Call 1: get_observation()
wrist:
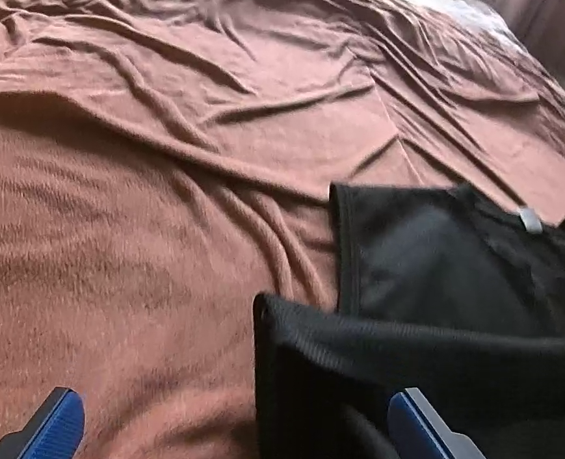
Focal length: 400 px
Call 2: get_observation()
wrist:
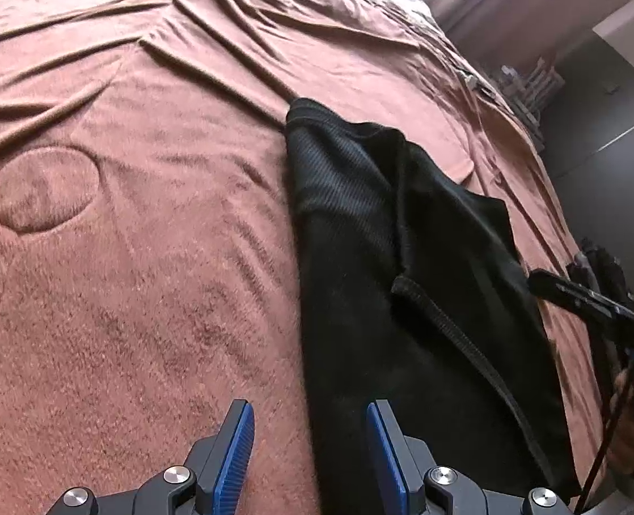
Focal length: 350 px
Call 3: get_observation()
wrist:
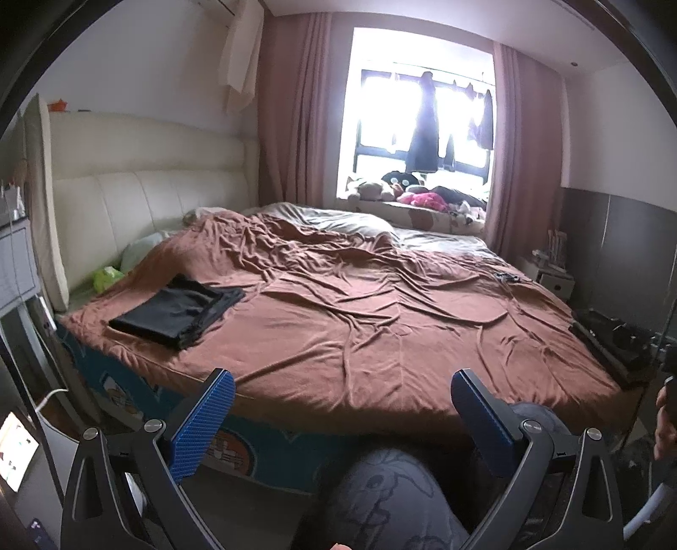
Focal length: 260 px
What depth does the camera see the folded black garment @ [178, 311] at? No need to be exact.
53 centimetres
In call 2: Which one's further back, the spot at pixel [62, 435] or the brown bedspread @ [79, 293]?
the brown bedspread @ [79, 293]
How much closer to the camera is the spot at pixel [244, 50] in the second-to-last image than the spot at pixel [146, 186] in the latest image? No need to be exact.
53 centimetres
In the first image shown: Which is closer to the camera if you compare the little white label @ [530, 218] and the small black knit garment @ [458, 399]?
the small black knit garment
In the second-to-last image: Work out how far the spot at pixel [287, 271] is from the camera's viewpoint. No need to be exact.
16 centimetres
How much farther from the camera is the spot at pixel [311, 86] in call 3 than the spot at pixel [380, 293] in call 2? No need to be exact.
126 centimetres
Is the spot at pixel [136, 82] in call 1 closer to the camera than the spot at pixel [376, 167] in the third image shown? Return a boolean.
true
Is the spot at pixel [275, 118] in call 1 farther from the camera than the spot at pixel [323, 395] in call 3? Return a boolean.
false
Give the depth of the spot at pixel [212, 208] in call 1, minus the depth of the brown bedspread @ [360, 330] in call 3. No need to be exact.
-33 centimetres
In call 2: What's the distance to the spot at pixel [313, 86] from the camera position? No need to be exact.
27 centimetres
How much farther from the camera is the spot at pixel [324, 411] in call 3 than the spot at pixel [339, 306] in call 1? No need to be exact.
15 centimetres
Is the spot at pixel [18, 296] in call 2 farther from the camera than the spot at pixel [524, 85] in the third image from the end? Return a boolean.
false
